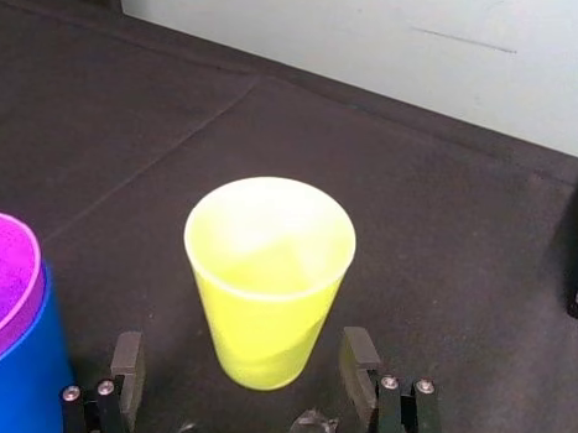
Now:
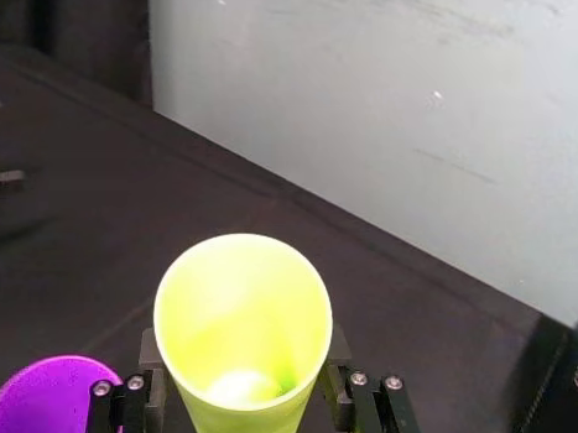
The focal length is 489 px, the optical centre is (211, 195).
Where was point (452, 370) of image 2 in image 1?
[486, 228]
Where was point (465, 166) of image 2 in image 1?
[477, 38]
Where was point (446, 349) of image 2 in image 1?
[476, 207]
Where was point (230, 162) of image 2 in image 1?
[205, 49]
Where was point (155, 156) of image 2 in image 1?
[118, 52]
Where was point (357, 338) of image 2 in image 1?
[366, 205]
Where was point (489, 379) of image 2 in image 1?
[533, 233]
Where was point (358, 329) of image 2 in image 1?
[366, 196]
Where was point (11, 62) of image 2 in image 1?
out of view
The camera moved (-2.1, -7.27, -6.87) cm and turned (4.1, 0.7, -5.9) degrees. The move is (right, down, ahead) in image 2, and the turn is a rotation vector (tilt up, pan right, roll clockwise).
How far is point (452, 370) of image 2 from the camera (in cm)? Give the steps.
In image 1: (486, 228)
Lens distortion: small
Corrected for the turn = (486, 228) rotated by (-4.1, -0.7, 5.9) degrees = (474, 291)
Shift in y = 291 - 370 = -79 px
Pixels from centre = 291 - 195 = 96 px
Depth = (focal length · move down - pixels from centre · move ahead) / shift = (489 · (-7.27) - 96 · (-6.87)) / (-79) = (-3555.03 - (-659.52)) / (-79) = -2895.51 / (-79) = 36.7 cm
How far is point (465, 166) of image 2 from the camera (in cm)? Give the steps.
In image 1: (477, 38)
Lens distortion: small
Corrected for the turn = (477, 38) rotated by (-4.1, -0.7, 5.9) degrees = (477, 104)
Shift in y = 104 - 166 = -62 px
Pixels from centre = 104 - 195 = -91 px
Depth = (focal length · move down - pixels from centre · move ahead) / shift = (489 · (-7.27) - (-91) · (-6.87)) / (-62) = (-3555.03 - 625.17) / (-62) = -4180.2 / (-62) = 67.4 cm
